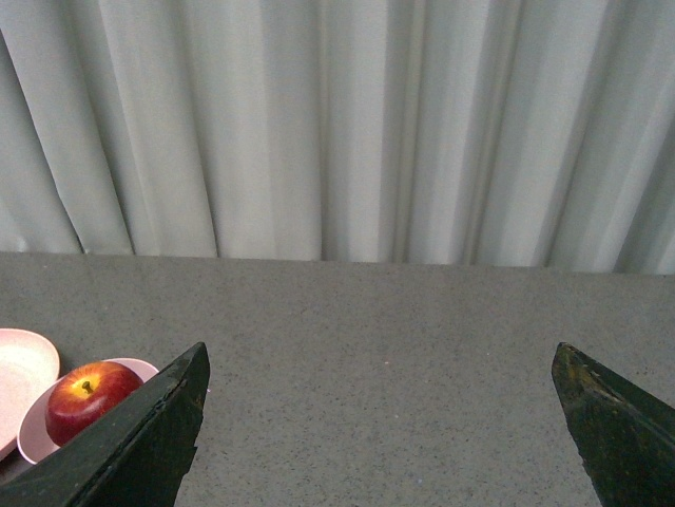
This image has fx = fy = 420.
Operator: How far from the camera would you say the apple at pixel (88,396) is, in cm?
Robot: 34.5 cm
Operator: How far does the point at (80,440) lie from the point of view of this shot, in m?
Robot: 0.068 m
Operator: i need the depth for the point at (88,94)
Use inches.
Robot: 23.1 in
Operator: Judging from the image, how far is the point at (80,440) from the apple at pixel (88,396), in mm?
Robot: 334 mm
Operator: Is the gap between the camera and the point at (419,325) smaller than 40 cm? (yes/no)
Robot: No
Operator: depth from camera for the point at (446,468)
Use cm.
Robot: 38.6 cm
